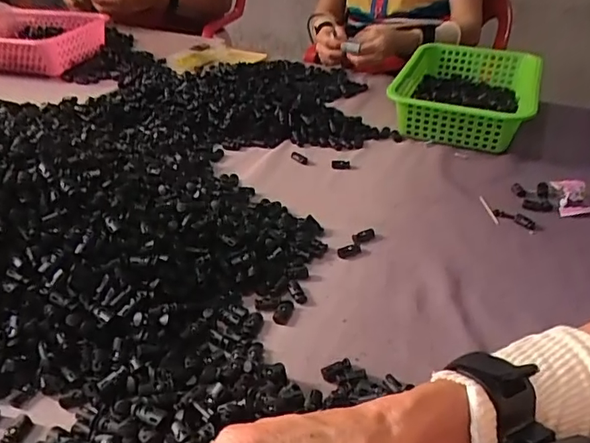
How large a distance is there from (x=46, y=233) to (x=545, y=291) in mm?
523

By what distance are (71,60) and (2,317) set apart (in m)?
0.683

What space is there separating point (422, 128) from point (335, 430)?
26.01 inches

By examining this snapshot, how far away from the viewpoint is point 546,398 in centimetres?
29.0

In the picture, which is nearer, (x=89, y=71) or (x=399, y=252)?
(x=399, y=252)

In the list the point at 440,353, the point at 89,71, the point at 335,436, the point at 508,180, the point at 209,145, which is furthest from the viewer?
the point at 89,71

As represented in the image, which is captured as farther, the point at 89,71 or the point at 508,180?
the point at 89,71

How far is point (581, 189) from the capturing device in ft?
2.201

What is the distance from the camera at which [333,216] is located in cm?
64.6

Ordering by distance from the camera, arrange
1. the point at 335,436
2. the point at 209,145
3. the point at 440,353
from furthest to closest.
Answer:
the point at 209,145
the point at 440,353
the point at 335,436

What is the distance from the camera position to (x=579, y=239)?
0.610 metres

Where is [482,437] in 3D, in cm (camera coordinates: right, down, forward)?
(9.6, 11.0, 25.5)

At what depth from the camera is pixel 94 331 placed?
0.452 meters

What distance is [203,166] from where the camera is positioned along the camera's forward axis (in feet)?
2.367

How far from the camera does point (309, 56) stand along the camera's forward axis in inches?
47.00

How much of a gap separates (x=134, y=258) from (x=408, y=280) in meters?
0.293

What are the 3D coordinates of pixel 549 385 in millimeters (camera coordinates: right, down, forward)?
(150, 97, 294)

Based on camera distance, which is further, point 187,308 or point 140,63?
point 140,63

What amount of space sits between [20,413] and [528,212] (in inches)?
24.16

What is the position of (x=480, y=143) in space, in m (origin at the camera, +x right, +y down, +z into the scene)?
(0.291, -0.122, 0.779)

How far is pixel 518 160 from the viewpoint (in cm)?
76.8

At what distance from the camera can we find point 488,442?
25.5 centimetres

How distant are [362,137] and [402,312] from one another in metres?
0.381
